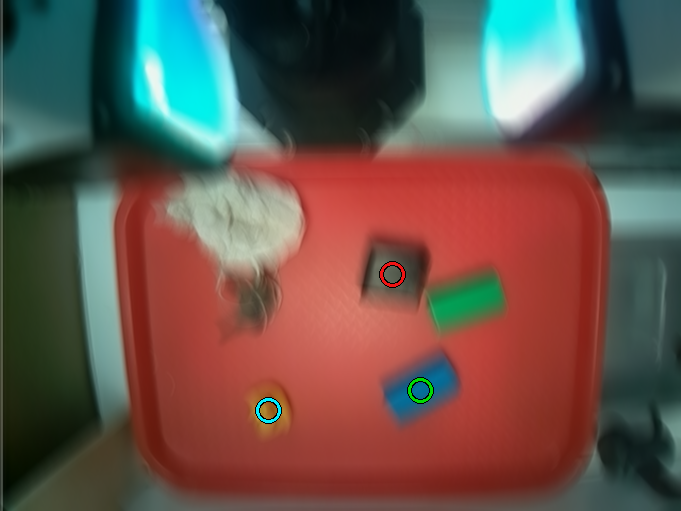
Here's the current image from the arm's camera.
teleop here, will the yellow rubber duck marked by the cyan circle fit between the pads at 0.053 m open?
yes
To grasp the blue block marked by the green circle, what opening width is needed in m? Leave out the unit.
0.032
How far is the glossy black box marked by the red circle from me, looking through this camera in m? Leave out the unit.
0.272
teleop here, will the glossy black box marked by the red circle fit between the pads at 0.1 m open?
yes
